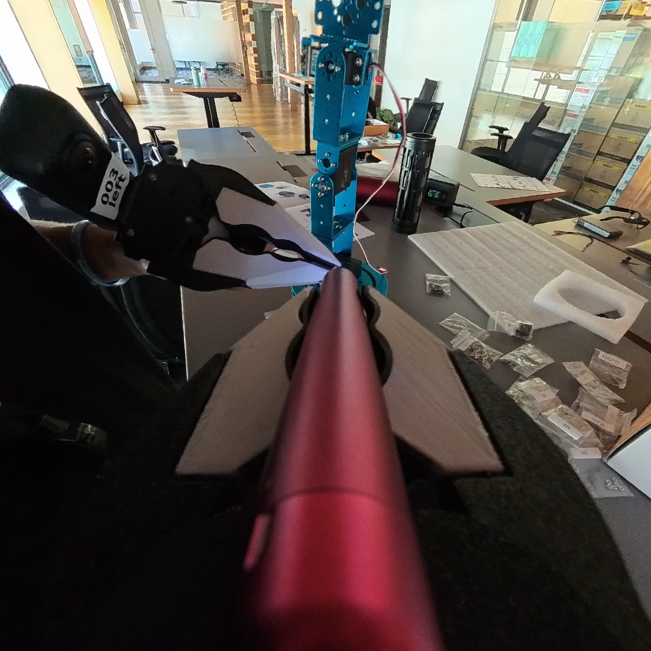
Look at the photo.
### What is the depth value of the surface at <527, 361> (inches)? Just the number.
15.1

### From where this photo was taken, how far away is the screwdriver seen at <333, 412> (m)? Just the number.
0.062

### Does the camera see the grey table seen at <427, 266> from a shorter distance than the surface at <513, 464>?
No.

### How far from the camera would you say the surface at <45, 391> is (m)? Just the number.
0.185

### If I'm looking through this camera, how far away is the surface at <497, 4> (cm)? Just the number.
395.6

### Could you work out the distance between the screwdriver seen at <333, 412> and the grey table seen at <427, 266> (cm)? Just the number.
54.9

